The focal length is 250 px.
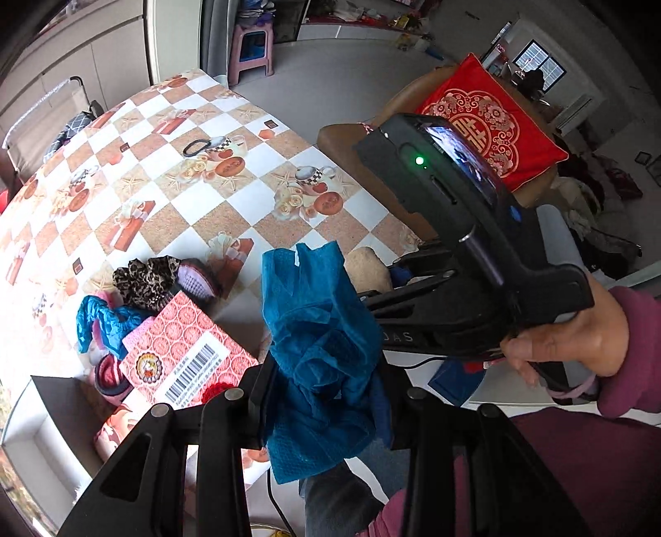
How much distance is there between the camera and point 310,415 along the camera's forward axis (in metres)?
0.09

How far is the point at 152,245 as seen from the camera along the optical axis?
11.75 inches

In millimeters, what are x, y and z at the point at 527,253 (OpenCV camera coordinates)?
(76, -11, 72)

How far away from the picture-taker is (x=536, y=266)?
0.226 ft

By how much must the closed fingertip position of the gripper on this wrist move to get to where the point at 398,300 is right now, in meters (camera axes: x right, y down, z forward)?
(0.042, -0.025, 0.008)

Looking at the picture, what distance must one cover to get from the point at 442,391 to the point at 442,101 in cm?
107.7

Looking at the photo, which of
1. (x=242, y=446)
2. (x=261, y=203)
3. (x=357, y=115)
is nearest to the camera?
(x=242, y=446)

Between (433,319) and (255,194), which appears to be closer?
(433,319)

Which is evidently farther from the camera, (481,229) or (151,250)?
(151,250)

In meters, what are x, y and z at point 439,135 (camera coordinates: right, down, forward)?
(0.049, -0.062, 0.086)

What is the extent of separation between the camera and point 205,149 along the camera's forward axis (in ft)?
1.20

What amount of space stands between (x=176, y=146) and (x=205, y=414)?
0.46 meters

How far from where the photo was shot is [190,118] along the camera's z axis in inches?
14.89

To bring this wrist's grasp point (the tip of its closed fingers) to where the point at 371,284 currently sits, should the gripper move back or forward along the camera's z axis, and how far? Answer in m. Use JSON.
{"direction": "forward", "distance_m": 0.062}

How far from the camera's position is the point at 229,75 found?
105.8 cm

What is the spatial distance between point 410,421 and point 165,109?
63.2cm

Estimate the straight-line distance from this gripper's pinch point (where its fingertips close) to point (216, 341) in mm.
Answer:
75

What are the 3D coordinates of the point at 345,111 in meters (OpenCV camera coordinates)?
(0.139, -1.089, 1.358)

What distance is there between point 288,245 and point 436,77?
0.71m

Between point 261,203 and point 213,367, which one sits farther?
point 261,203

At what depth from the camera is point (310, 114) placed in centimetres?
126.3

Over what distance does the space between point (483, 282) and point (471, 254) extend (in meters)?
0.01

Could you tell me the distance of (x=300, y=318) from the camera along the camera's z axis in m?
0.10

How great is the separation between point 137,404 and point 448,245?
11.57 inches

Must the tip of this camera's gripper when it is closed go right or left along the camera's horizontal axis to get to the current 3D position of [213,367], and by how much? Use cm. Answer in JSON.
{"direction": "left", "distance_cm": 7.2}

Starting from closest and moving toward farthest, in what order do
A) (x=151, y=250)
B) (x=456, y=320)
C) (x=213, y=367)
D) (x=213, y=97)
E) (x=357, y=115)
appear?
(x=456, y=320) → (x=213, y=367) → (x=151, y=250) → (x=213, y=97) → (x=357, y=115)

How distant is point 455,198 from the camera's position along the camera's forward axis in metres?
0.08
